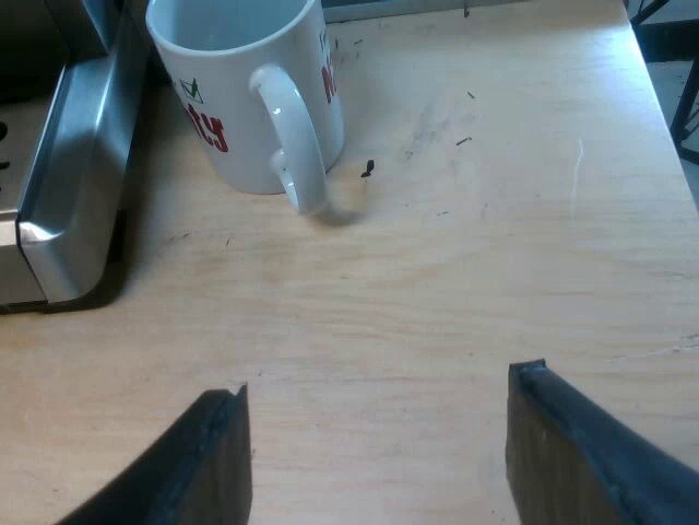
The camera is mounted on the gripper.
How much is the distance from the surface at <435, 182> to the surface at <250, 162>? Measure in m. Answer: 0.098 m
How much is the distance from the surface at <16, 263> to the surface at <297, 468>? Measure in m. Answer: 0.159 m
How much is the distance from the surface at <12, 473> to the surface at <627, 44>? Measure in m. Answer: 0.395 m
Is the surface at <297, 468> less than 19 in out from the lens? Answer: yes
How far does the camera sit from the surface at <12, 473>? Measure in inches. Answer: 11.6 in
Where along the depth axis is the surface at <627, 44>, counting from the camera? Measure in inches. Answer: 15.6 in
